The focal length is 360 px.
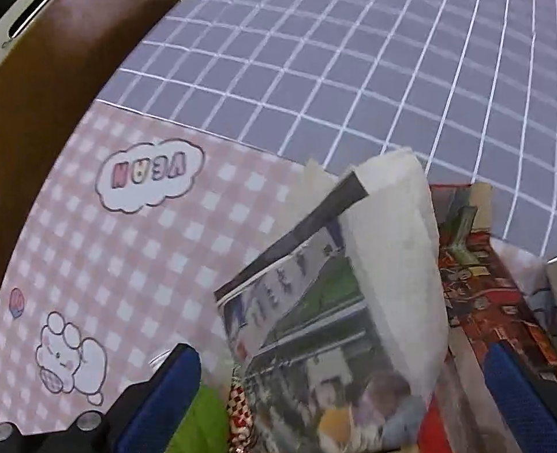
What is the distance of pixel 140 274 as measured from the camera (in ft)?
0.775

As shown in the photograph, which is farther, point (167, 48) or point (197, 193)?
point (167, 48)

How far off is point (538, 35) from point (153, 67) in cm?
38.8

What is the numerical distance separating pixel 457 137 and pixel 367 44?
4.56 inches

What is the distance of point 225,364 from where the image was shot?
0.683 ft

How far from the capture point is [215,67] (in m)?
0.288

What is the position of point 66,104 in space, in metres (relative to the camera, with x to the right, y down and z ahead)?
(-0.240, -0.134, 0.325)

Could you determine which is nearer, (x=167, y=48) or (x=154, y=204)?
(x=154, y=204)

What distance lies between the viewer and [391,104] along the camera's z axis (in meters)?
0.249

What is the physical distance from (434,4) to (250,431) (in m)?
0.395

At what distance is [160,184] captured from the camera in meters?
0.256

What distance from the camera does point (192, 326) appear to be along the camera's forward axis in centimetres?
21.9

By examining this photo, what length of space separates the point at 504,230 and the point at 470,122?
0.088 m

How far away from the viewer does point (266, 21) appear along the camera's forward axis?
300 millimetres

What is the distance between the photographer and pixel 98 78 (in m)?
0.346

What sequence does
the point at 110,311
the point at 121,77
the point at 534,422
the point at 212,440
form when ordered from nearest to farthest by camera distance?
the point at 534,422, the point at 212,440, the point at 110,311, the point at 121,77

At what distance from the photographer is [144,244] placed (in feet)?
0.797

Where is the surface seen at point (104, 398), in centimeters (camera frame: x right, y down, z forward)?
(-13.0, 11.8, 21.2)

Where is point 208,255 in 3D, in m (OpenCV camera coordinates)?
(-0.047, 0.018, 0.233)

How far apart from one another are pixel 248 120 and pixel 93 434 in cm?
23.4

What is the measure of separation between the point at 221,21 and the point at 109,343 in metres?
0.300

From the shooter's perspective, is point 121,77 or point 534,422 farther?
point 121,77

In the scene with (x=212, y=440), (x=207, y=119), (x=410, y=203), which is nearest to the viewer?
(x=410, y=203)
